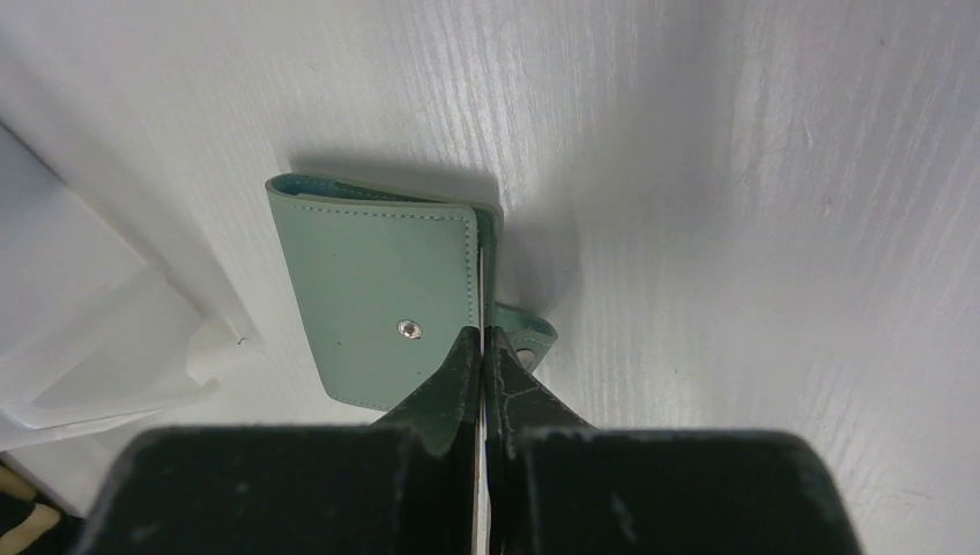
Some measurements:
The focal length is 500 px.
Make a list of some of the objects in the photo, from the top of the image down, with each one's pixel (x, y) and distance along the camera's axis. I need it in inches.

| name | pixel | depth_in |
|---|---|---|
| green leather wallet | [385, 281] | 6.8 |
| white plastic container | [94, 338] | 7.8 |

